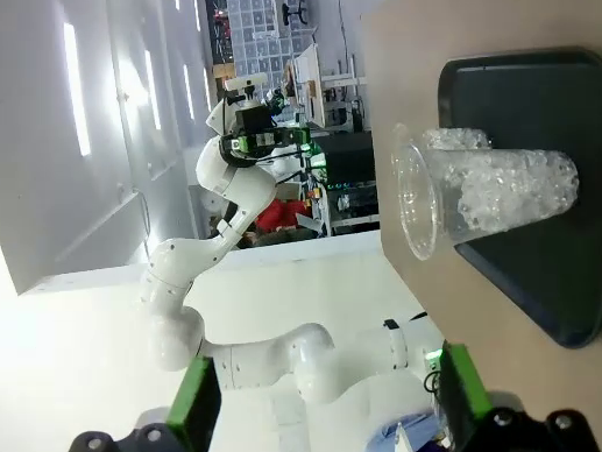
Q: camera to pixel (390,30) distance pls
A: ~2.7 feet
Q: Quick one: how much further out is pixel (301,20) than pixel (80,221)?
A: ~7.9 feet
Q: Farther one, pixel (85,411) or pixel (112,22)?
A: pixel (112,22)
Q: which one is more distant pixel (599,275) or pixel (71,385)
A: pixel (71,385)
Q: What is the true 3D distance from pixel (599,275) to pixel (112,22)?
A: ~14.0 feet
